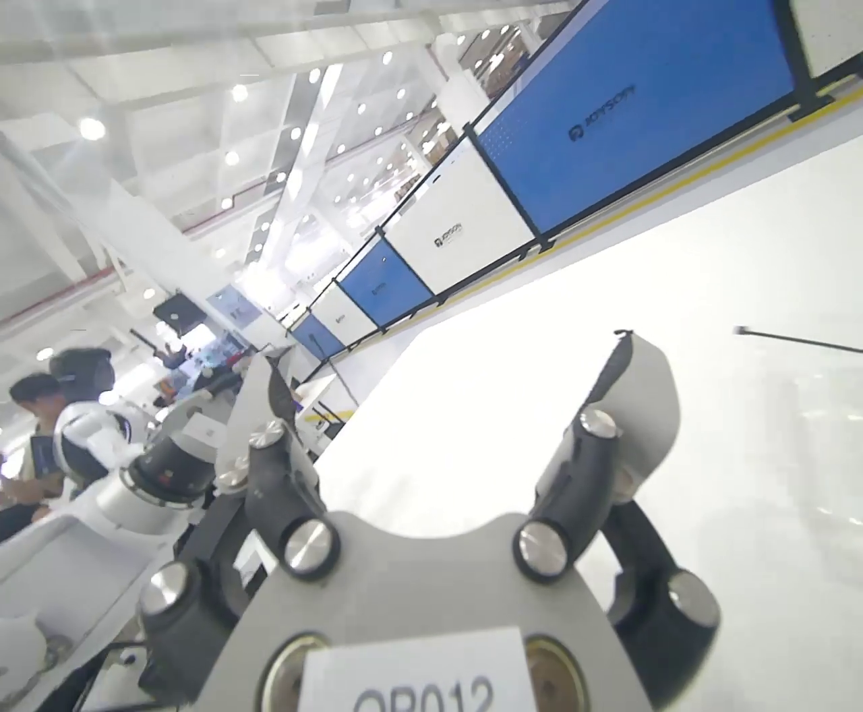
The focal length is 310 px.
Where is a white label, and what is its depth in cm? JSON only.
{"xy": [462, 671], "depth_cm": 4.2}
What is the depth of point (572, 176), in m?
2.126
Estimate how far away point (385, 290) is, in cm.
378.6
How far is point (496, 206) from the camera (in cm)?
252.1
